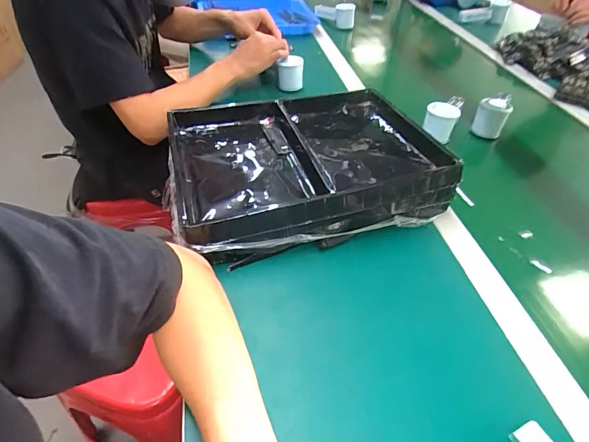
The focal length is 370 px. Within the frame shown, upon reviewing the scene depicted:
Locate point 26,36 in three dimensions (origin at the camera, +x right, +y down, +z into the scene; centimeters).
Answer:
(-48.9, -33.8, 67.9)

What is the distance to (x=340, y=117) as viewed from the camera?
680 mm

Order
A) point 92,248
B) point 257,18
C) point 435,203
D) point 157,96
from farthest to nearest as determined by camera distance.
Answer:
point 257,18
point 157,96
point 435,203
point 92,248

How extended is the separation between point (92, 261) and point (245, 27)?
742 mm

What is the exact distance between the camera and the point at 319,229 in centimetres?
47.2

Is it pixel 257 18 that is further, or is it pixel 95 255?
pixel 257 18

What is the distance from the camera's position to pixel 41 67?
2.284ft

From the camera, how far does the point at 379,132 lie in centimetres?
64.1

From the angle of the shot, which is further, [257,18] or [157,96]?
[257,18]

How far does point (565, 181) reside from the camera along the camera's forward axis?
1524mm

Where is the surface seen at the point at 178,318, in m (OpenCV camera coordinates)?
(-0.106, 0.089, 0.339)

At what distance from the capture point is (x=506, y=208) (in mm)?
1690

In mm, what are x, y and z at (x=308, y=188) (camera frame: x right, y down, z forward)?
(19, -46, 518)

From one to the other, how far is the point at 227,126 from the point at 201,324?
36.9cm

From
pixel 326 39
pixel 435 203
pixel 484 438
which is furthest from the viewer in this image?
pixel 326 39

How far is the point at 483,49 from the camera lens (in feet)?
3.73

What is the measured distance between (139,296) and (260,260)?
0.603ft

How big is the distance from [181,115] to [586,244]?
5.701ft

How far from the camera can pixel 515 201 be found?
1662mm

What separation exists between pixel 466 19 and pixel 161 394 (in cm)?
136.8

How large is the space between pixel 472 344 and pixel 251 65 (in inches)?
24.57

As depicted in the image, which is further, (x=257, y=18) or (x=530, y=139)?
(x=530, y=139)

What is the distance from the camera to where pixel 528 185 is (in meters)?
1.61
